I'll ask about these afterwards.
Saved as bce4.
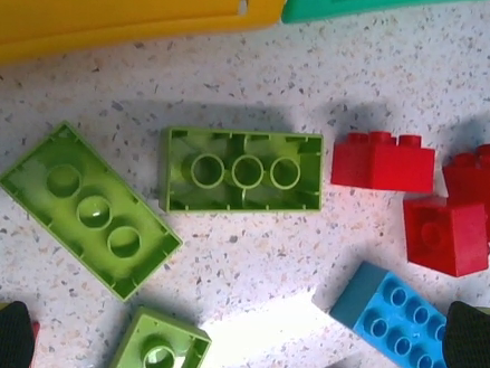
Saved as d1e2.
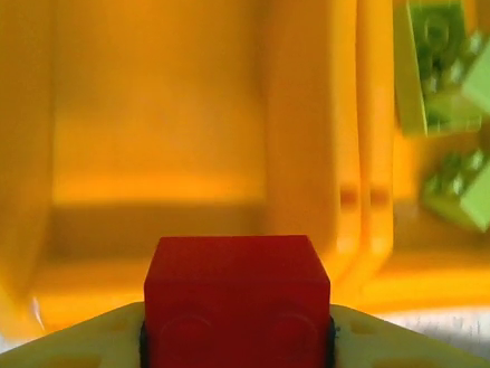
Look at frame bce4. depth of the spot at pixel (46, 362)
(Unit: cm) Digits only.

16.8

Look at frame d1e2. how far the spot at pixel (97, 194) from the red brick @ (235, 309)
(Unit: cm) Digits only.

13.6

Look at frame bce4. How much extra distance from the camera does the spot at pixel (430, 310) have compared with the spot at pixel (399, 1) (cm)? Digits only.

2.9

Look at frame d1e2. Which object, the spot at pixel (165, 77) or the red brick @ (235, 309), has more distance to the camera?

spot at pixel (165, 77)

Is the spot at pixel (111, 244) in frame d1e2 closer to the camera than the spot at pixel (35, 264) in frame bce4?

nope

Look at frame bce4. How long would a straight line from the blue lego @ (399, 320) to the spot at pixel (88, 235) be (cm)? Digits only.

14.2

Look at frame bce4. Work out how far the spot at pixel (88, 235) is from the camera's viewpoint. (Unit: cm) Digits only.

16.2

